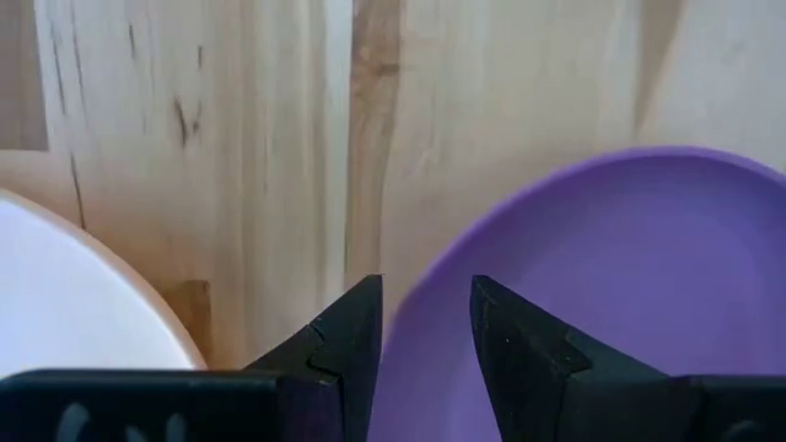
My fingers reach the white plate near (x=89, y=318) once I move 10.5 cm left, 1.4 cm down and 0.8 cm forward.
